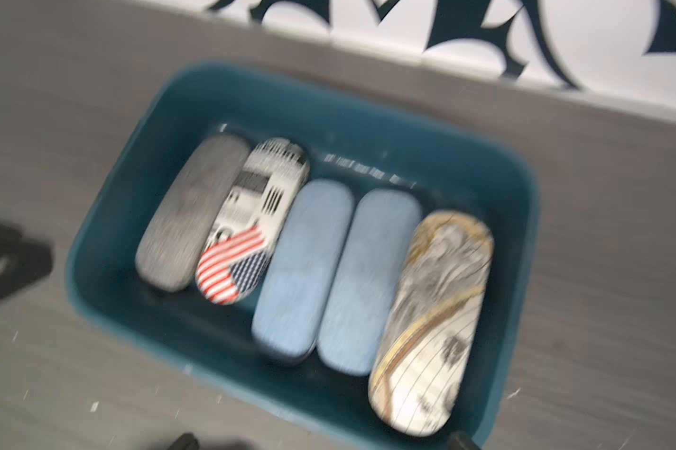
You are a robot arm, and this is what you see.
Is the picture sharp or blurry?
Somewhat blurry
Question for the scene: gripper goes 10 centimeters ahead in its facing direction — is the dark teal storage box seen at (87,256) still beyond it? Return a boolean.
true
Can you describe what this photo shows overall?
A dark teal bin sits on a grey surface, holding five long cases with rounded ends laid side by side. One is grey, one has a printed design with an American flag, two are light blue, and one has a marble-like pattern in white, grey and gold. Part of a white surface with bold dark shapes shows along the top.
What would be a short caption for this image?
Five rounded cases in a teal bin
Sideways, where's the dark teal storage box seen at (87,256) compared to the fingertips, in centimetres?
20.3 left
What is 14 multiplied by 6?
84
